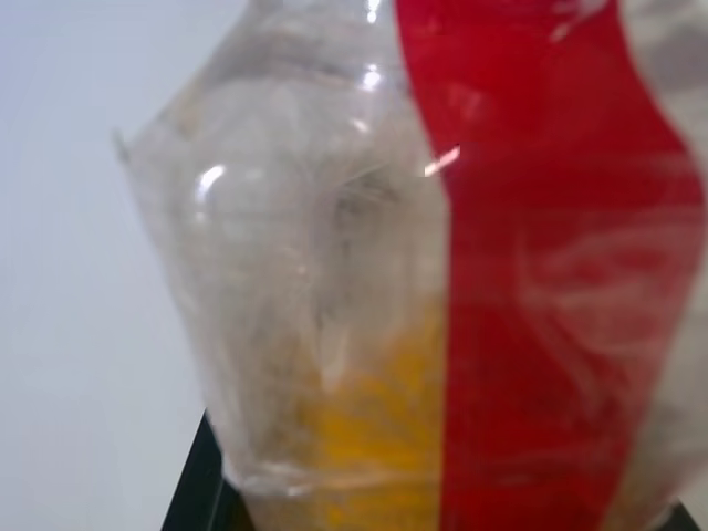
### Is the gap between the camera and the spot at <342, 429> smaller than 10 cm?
Yep.

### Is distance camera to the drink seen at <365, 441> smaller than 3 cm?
Nope.

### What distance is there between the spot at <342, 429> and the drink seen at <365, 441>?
0.5 cm.

